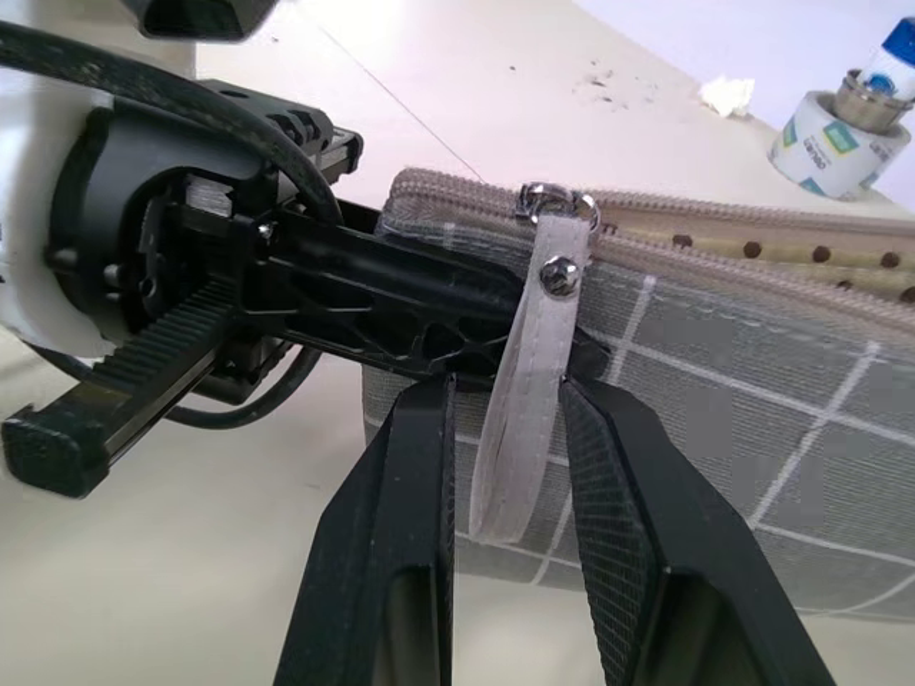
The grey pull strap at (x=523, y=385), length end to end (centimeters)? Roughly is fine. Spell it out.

seven centimetres

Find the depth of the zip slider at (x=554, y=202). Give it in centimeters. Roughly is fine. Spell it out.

ten centimetres

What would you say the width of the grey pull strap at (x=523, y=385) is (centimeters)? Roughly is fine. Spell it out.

one centimetre

